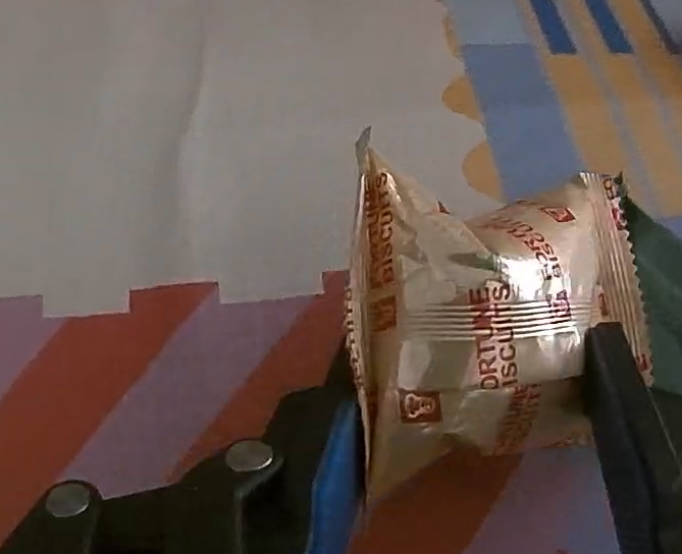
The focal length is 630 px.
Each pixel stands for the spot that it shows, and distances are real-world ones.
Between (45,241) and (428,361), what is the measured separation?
11.9 centimetres

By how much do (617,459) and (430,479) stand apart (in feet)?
0.199

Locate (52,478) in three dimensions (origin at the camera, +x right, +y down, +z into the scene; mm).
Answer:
(-74, 52, 141)

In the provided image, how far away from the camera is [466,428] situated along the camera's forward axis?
0.105m

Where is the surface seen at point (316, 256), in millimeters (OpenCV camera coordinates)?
(-6, -5, 164)

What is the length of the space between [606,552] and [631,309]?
6.2cm

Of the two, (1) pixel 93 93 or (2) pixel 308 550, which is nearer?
(2) pixel 308 550

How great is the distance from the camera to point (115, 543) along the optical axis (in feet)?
0.255

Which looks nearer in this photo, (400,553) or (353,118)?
(400,553)

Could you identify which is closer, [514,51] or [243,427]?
[243,427]

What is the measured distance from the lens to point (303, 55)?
0.192 metres

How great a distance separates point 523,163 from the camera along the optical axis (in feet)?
0.577

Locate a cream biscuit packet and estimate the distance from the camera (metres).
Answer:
(481,315), 0.105 metres

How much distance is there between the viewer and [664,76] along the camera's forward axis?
0.627ft

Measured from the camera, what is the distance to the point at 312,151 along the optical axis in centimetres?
17.7

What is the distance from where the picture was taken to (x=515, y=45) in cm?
19.5

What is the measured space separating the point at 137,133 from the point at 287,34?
60mm

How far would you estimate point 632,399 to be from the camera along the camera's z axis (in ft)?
0.300
